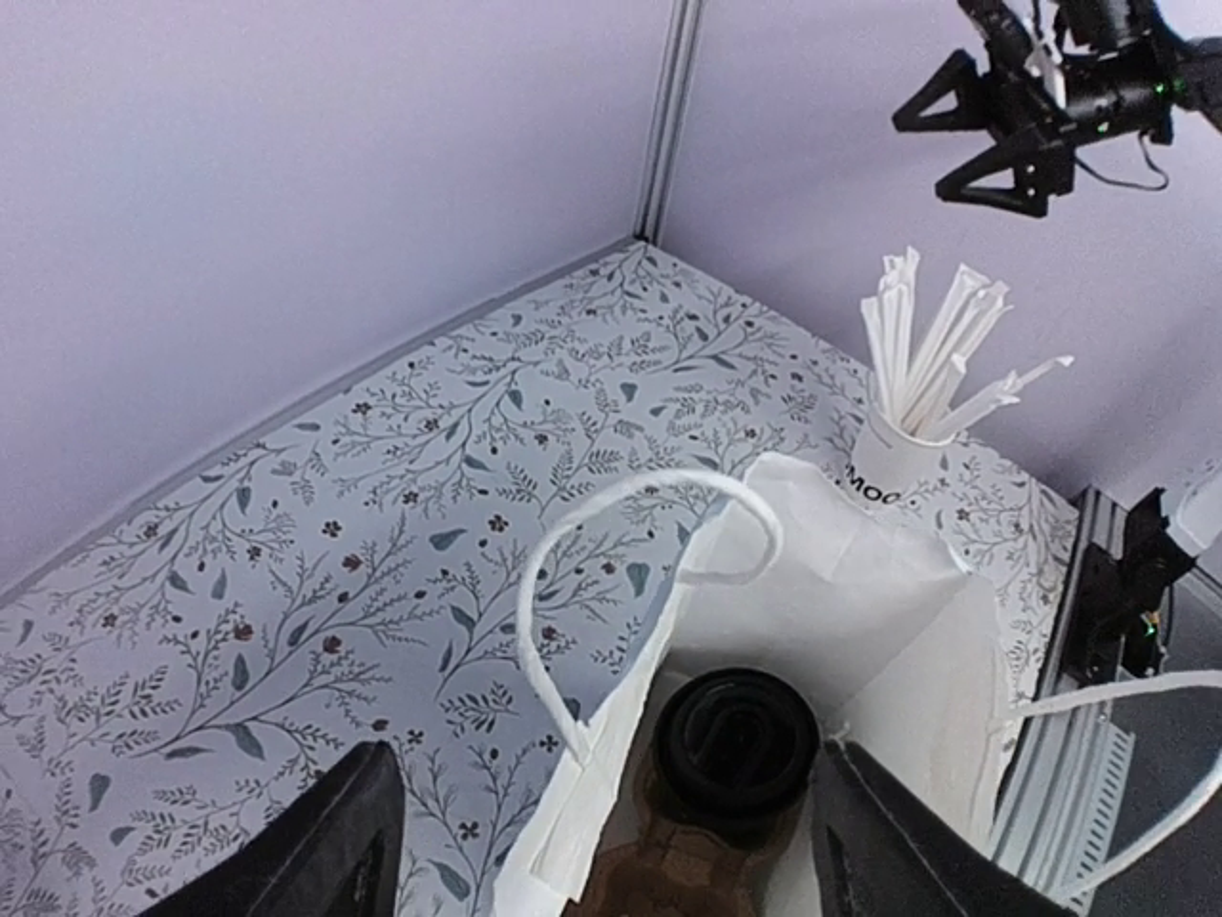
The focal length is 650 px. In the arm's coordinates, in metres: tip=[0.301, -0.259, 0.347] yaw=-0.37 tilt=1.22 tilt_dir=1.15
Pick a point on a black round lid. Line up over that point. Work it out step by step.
Black round lid: at (736, 736)
Spot straight below the gripper: (558, 863)
Gap right in the picture ≈ 0.097 m
Gap up in the picture ≈ 0.084 m
Picture right, in the arm's axes = (cos(yaw), sin(yaw)) = (cos(-0.37), sin(-0.37)) = (0.932, -0.362)
Picture up, in the arm's axes = (-sin(yaw), cos(yaw)) = (0.362, 0.932)
Move = gap right · picture right + gap up · picture up = 0.097 · (0.932, -0.362) + 0.084 · (0.362, 0.932) = (0.121, 0.043) m
Target = tip + move = (0.301, -0.259) + (0.121, 0.043) = (0.422, -0.216) m
Length of the move = √(0.121² + 0.043²) = 0.128 m
Already lined up (within 0.02 m)? 0.128 ≥ 0.02, so no
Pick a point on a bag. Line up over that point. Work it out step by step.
Bag: at (860, 610)
Spot straight below the gripper: (558, 863)
Gap right in the picture ≈ 0.142 m
Gap up in the picture ≈ 0.121 m
Picture right, in the arm's axes = (cos(yaw), sin(yaw)) = (cos(-0.37), sin(-0.37)) = (0.932, -0.362)
Picture up, in the arm's axes = (-sin(yaw), cos(yaw)) = (0.362, 0.932)
Move = gap right · picture right + gap up · picture up = 0.142 · (0.932, -0.362) + 0.121 · (0.362, 0.932) = (0.176, 0.061) m
Target = tip + move = (0.301, -0.259) + (0.176, 0.061) = (0.477, -0.198) m
Length of the move = √(0.176² + 0.061²) = 0.186 m
Already lined up (within 0.02 m)? 0.186 ≥ 0.02, so no
